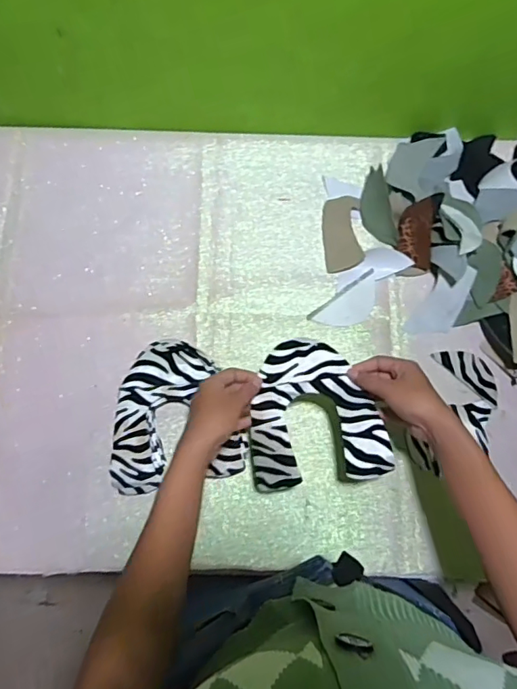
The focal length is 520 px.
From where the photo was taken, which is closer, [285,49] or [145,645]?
[145,645]

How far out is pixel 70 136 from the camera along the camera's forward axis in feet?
2.54

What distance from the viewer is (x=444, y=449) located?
0.51 metres

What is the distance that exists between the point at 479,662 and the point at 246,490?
390 mm

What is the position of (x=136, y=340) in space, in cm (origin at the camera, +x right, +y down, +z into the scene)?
(-16.2, -0.6, 69.7)

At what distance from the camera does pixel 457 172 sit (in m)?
0.75

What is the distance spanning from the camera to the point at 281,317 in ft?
2.32

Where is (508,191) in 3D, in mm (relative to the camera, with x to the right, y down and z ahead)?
(349, -213, 733)

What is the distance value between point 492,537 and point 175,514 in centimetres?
27.7

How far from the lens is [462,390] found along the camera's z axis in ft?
2.28

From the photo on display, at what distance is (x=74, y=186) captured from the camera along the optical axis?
2.476 feet

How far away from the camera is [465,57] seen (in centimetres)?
66.8

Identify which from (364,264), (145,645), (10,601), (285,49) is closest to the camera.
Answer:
(145,645)

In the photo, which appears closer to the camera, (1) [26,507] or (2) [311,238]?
(1) [26,507]

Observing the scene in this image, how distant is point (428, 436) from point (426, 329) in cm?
22.7

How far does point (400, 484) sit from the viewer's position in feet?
2.17

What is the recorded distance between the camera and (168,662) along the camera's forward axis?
40.1 cm

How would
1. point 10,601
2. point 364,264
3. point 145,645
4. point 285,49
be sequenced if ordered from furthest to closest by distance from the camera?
point 10,601 → point 364,264 → point 285,49 → point 145,645

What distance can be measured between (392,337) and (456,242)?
146mm

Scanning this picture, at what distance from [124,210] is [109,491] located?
38.4 cm

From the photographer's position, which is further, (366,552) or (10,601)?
(10,601)

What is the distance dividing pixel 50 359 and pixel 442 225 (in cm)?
54.5

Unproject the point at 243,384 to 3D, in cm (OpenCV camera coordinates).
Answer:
(-1.7, 4.5, 59.2)
